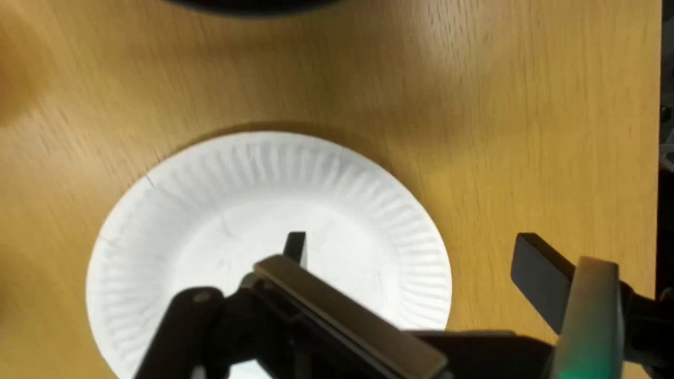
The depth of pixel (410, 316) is 26.9 centimetres.
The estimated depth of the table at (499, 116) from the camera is 23.6 centimetres.
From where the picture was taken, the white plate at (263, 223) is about 24.2 centimetres away.
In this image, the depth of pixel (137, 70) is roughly 21.0 centimetres.
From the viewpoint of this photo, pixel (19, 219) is 23.4 centimetres away.
